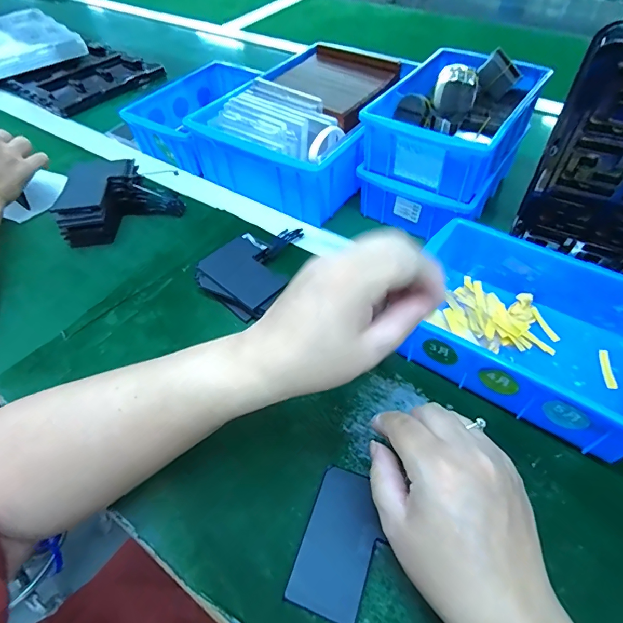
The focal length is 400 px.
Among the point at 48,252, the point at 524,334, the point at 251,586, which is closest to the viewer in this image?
the point at 251,586

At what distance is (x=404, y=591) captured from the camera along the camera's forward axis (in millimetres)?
254

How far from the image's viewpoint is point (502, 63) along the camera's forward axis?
1.438 ft

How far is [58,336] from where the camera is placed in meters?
0.384

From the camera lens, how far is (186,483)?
0.300 metres

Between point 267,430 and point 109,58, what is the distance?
0.876 meters

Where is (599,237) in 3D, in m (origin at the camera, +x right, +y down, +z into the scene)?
(0.248, -0.064, 0.348)

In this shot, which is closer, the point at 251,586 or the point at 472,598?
the point at 472,598

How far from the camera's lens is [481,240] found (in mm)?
378

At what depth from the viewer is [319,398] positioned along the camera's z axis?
33.6cm

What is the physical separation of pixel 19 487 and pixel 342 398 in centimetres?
22.1

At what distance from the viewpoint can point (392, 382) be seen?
347 millimetres

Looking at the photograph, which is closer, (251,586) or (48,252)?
(251,586)

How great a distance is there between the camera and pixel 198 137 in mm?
485

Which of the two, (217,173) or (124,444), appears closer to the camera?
(124,444)

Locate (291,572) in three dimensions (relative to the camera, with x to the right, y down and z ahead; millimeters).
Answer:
(-13, 169, 260)

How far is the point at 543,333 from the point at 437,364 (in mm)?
106

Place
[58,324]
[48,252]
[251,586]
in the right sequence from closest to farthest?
[251,586], [58,324], [48,252]

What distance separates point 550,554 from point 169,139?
583mm

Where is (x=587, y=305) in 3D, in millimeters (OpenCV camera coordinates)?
(244, -5, 357)

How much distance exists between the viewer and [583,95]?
10.03 inches

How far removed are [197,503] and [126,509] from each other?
53mm

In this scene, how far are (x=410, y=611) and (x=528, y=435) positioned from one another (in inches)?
5.99
